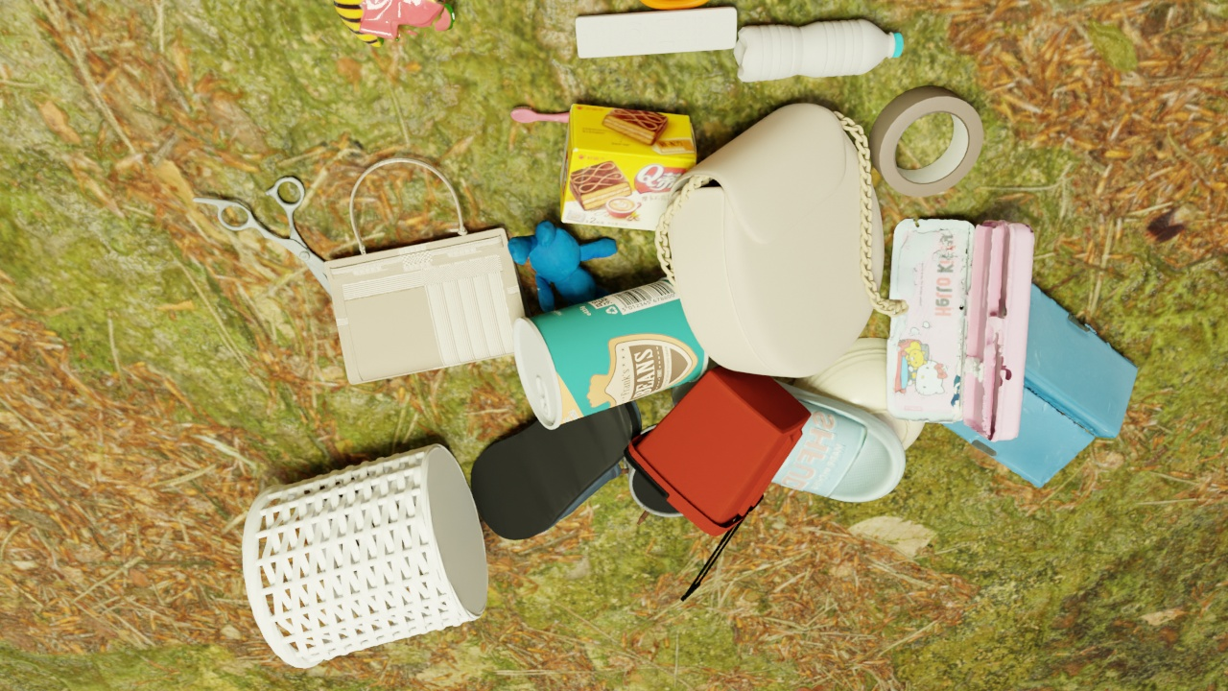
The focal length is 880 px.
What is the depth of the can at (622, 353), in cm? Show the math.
Opposite edges: (519, 378), (686, 320)
Physical size ≈ 15.7 cm
Apparent size = √((686 − 519)² + (378 − 320)²) = 177 px
Distance = focal length × physical size ÷ apparent size = 880 × 15.7 ÷ 177 = 78.1 cm
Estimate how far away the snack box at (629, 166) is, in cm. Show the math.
Opposite edges: (564, 161), (697, 161)
Physical size ≈ 11.4 cm
Apparent size = 697 − 564 = 133 px
Distance = focal length × physical size ÷ apparent size = 880 × 11.4 ÷ 133 = 75.4 cm
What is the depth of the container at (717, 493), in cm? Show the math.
Opposite edges: (802, 432), (681, 598)
Physical size ≈ 19.2 cm
Apparent size = √((802 − 681)² + (598 − 432)²) = 205 px
Distance = focal length × physical size ÷ apparent size = 880 × 19.2 ÷ 205 = 82.4 cm
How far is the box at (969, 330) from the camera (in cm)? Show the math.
Opposite edges: (1006, 221), (990, 441)
Physical size ≈ 20.6 cm
Apparent size = √((1006 − 990)² + (441 − 221)²) = 221 px
Distance = focal length × physical size ÷ apparent size = 880 × 20.6 ÷ 221 = 82.0 cm
